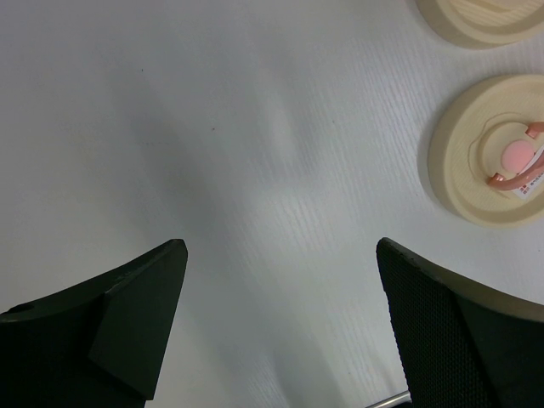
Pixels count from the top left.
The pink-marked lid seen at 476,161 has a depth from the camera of 24.6 cm.
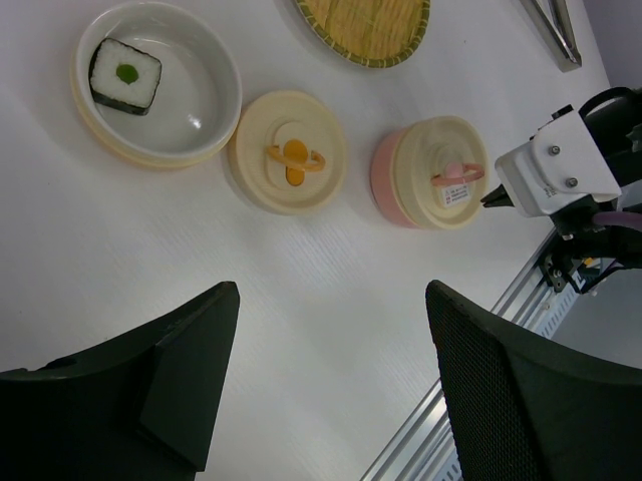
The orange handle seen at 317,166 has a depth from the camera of 35.1 cm.
